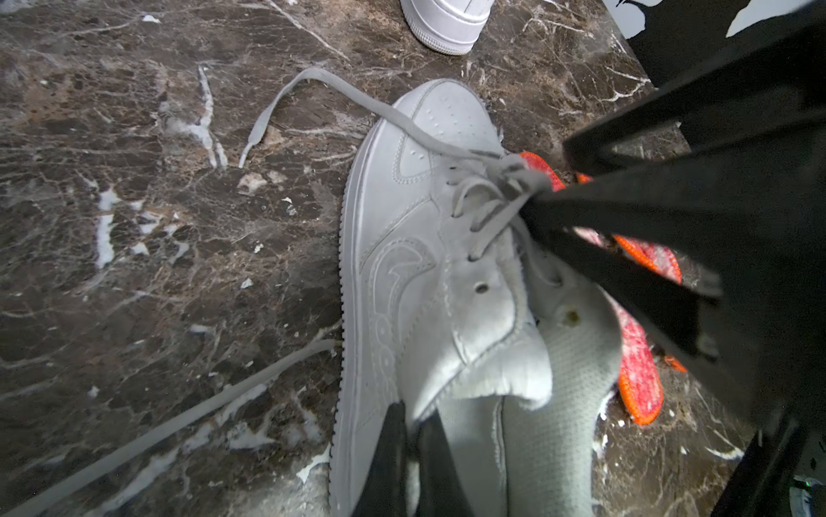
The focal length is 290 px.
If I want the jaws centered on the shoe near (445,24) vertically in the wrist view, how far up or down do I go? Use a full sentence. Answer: To line the gripper up with the shoe near (445,24) in its own frame, it must move 13.9 cm up.
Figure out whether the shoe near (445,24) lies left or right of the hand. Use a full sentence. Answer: Relative to the end effector, the shoe near (445,24) falls on the right.
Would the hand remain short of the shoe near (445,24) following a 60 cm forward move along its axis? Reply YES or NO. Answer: NO
